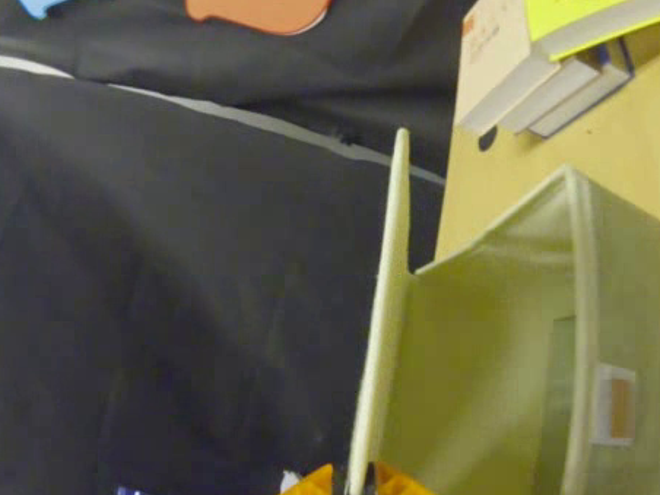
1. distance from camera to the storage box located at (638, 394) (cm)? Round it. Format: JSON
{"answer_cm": 18}
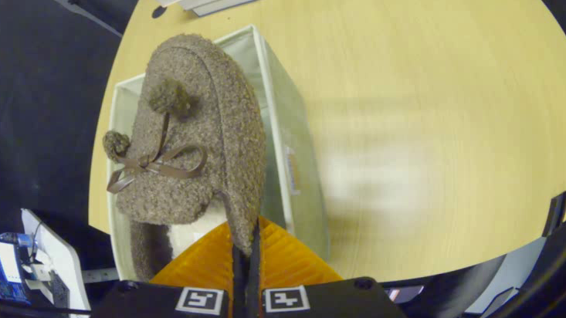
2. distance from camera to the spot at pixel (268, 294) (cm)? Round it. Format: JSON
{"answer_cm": 7}
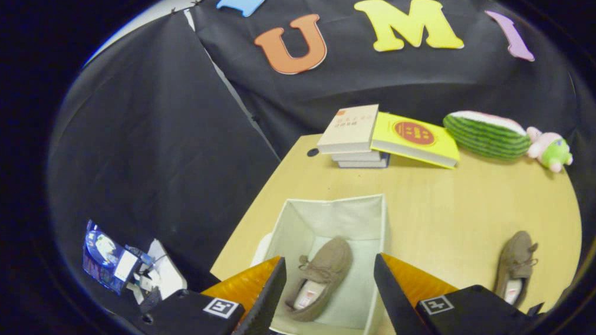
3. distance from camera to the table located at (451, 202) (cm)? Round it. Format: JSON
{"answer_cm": 35}
